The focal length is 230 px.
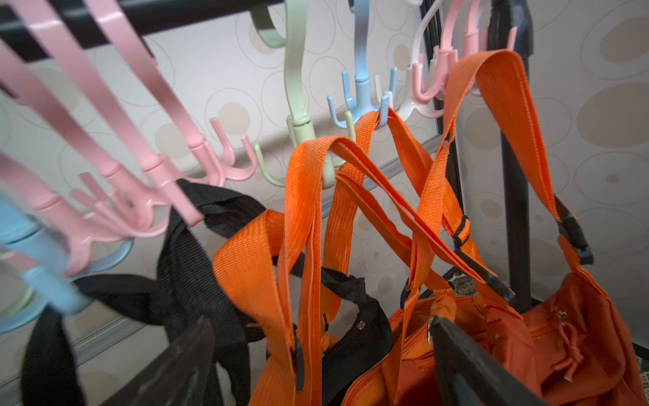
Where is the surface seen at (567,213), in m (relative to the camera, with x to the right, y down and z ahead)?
(0.236, 0.009, 0.218)

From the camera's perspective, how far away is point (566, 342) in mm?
261

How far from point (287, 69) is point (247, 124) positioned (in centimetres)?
34.9

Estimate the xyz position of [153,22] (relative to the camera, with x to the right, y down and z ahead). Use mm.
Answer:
(-81, -81, 109)

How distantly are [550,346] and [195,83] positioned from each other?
2.046 feet

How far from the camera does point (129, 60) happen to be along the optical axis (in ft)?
0.325

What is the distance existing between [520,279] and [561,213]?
0.112 m

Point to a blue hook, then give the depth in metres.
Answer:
(365,105), 0.187 metres

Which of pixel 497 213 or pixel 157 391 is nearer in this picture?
pixel 157 391

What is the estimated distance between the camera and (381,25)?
0.545 metres

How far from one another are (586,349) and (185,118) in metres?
0.439

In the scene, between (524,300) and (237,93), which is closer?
(524,300)

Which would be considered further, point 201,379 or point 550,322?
point 550,322

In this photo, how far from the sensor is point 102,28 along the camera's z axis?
9.2 cm

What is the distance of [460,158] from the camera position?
69.3cm

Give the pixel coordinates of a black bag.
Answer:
(354, 344)

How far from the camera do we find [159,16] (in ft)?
0.356

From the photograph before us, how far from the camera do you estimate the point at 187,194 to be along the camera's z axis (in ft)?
0.397

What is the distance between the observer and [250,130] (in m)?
0.458

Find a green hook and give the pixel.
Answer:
(328, 165)
